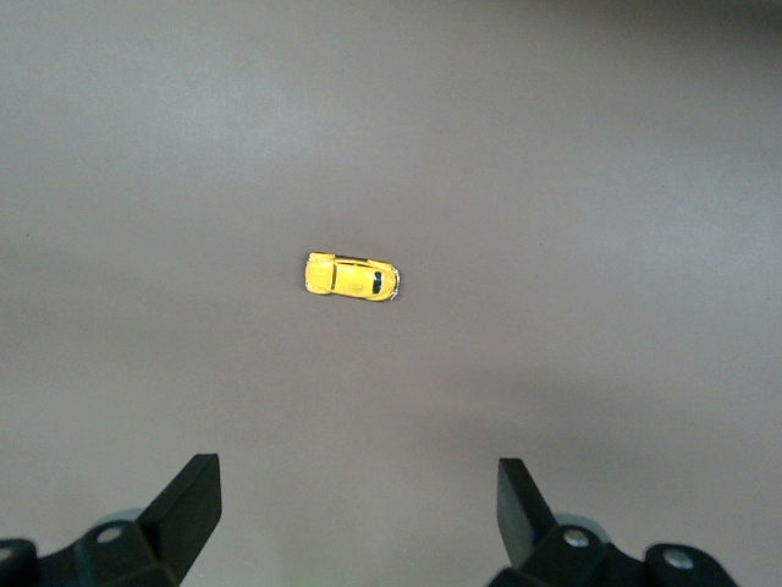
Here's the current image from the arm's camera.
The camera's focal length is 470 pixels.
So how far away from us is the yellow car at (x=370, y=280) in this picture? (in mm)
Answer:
roughly 539 mm
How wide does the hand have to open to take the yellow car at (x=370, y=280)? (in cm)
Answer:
roughly 4.4 cm
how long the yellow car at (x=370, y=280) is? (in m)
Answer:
roughly 0.107 m
